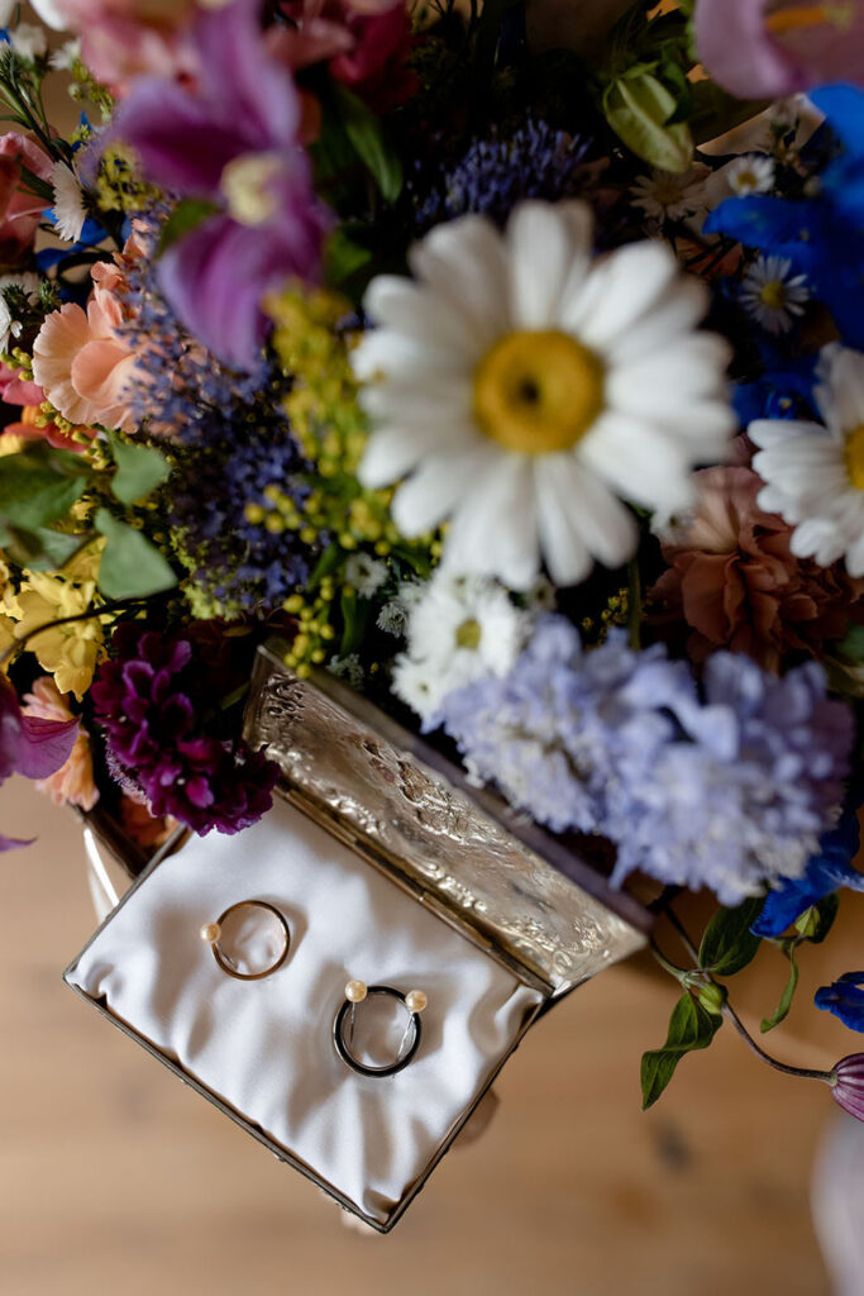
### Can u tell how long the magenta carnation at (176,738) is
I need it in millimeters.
Around 45 mm, longest side.

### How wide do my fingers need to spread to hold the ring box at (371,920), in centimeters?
I'd say 10.2 cm.

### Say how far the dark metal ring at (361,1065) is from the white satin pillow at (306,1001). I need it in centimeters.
I'd say 2.0 cm.

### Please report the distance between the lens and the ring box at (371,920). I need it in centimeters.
33.8 cm from the camera.

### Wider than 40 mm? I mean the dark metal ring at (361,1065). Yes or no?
no

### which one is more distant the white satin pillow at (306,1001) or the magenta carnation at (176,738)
Farther: the white satin pillow

